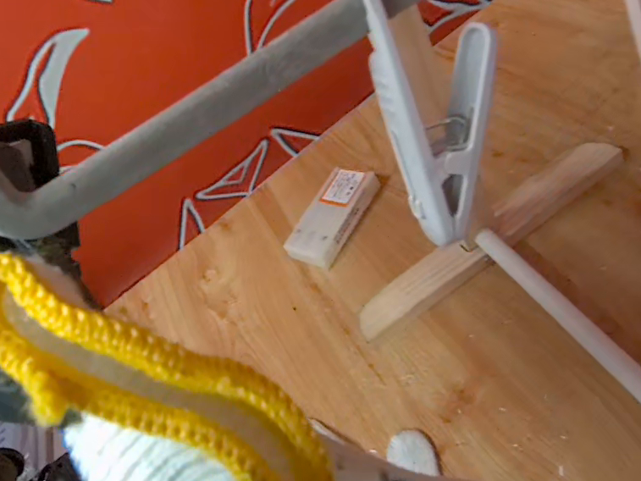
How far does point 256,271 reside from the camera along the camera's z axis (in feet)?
1.839

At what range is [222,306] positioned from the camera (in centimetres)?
55.0

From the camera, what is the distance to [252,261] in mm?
568

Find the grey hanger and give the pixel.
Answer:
(218, 99)

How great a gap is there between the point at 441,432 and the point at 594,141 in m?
0.245

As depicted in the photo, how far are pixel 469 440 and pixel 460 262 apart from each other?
12.1 cm

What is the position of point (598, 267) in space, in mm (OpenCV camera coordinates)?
(179, 14, 418)

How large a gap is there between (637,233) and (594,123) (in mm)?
109

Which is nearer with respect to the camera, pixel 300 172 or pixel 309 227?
pixel 309 227

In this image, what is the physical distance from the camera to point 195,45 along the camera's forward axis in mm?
598

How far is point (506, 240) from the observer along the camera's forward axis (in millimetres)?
451

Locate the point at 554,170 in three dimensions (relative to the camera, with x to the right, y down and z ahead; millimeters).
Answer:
(171, -52, 464)

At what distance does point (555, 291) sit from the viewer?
15.48 inches

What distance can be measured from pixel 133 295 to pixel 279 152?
0.241m

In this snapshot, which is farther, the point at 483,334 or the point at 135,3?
the point at 135,3

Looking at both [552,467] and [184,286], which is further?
[184,286]

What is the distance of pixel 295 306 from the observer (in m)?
0.511

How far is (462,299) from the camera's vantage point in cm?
44.6

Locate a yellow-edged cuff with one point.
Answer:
[130,364]
